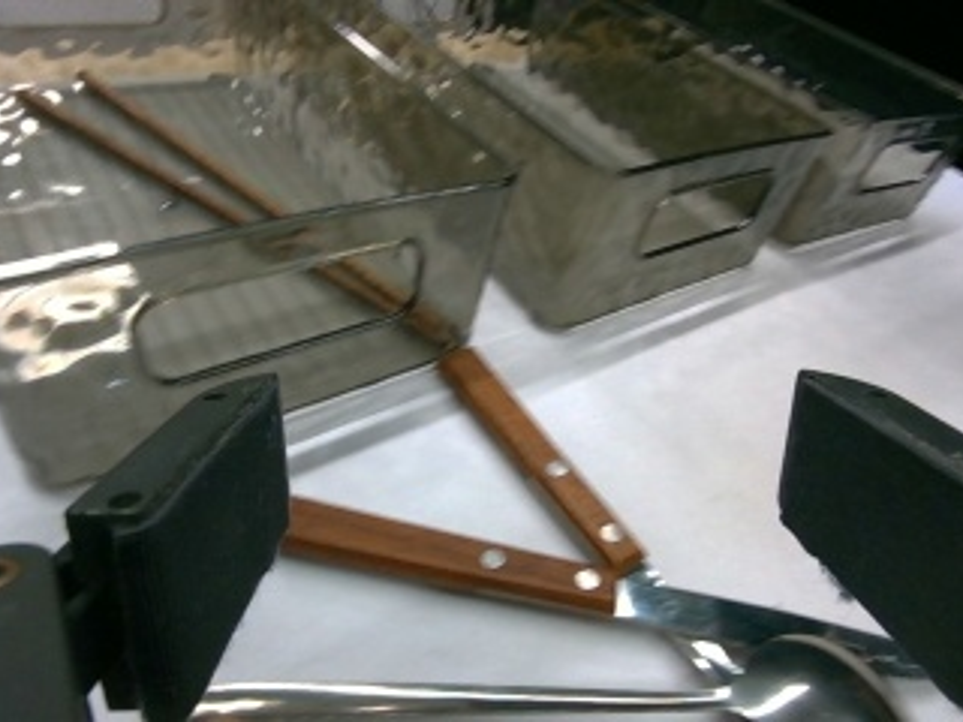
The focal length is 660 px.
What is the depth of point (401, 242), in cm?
19.2
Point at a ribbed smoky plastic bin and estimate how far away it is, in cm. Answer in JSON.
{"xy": [130, 284], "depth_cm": 15.1}
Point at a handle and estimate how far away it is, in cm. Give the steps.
Location: (335, 533)
Edges: (446, 583), (457, 536)
Span in the image = sqrt((457 - 446)^2 + (583 - 536)^2) = 48 px
Actual span: about 1.3 cm
Depth = focal length * actual span / span in the image = 660 * 1.3 / 48 = 17.9 cm
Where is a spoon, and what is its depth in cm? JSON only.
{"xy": [805, 681], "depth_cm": 17.0}
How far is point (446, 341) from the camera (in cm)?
24.0
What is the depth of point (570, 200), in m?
0.237
